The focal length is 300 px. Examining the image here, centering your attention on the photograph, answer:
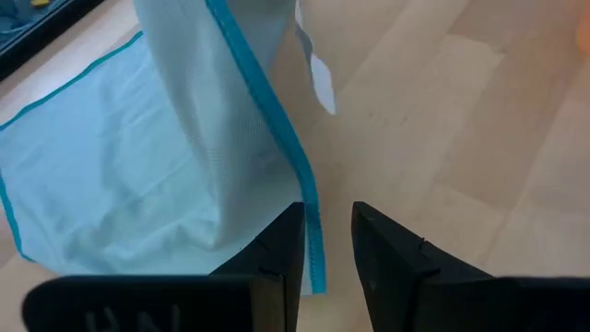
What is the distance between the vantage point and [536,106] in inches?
8.28

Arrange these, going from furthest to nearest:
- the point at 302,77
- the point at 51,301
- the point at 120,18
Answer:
the point at 120,18 > the point at 302,77 > the point at 51,301

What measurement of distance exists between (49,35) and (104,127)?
211 mm

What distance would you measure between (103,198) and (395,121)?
0.791 feet

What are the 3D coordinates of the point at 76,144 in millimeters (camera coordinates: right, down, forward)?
(-209, -24, 279)

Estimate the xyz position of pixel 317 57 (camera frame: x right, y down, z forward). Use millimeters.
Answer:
(18, -104, 277)

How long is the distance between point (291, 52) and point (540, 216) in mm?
234

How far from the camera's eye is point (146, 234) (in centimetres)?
21.9

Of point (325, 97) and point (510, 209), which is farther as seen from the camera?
point (325, 97)

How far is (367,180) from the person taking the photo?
8.16 inches

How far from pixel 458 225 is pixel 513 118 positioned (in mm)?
93

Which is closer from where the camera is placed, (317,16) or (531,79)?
(531,79)

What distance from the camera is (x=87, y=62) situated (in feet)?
1.126

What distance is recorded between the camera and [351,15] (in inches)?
11.79

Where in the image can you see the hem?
[313,254]

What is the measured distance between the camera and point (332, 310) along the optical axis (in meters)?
0.172

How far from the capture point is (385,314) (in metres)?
0.076

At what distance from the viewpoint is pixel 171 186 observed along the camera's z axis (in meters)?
0.235
